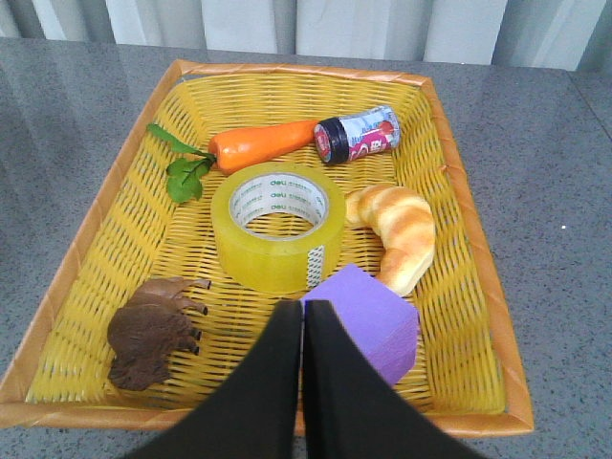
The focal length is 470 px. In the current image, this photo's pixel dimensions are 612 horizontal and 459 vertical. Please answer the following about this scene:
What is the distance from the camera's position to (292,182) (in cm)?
40.9

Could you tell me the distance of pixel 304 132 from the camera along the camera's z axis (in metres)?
0.487

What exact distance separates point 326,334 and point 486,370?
222 mm

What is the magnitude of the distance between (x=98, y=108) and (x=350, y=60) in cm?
33.3

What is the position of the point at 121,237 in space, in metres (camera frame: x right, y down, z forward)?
(-0.135, 0.014, 0.354)

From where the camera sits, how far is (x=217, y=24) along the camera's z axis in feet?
2.065

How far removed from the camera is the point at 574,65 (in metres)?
0.663

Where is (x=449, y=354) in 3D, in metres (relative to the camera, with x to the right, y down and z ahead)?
(0.097, 0.090, 0.314)

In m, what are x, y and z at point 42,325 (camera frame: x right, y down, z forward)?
(-0.150, 0.062, 0.273)

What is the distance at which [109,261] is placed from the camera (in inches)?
13.23

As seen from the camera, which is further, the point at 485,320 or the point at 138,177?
the point at 138,177

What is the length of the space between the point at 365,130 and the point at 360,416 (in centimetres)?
41.6

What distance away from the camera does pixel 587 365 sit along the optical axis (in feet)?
1.142

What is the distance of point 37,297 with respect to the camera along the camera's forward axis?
376 mm

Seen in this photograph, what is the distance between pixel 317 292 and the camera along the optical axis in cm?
30.4

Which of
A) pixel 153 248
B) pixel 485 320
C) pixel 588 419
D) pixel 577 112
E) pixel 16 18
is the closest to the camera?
pixel 485 320

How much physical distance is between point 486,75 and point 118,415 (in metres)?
0.599

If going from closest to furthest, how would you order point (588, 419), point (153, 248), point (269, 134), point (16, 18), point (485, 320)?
1. point (485, 320)
2. point (588, 419)
3. point (153, 248)
4. point (269, 134)
5. point (16, 18)

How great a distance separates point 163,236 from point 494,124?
398 mm

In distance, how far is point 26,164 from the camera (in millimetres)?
484

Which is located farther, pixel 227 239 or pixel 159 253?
pixel 159 253

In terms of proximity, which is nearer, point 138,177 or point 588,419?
point 588,419

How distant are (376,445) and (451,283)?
29.9 centimetres
